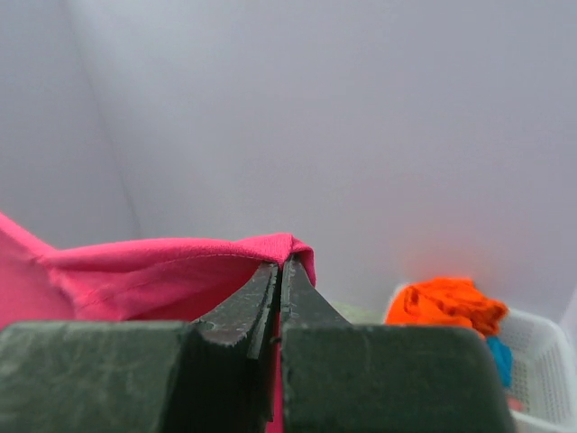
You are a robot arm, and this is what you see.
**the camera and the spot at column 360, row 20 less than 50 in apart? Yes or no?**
Yes.

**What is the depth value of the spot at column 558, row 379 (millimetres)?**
About 664 mm from the camera.

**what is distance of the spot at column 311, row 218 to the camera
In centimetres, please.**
It's about 87.4 cm away.

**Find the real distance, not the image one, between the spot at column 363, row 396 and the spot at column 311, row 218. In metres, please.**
That's roughly 0.845 m.

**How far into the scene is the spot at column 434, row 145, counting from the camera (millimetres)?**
About 678 mm from the camera.

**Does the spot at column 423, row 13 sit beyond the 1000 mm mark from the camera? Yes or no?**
No.

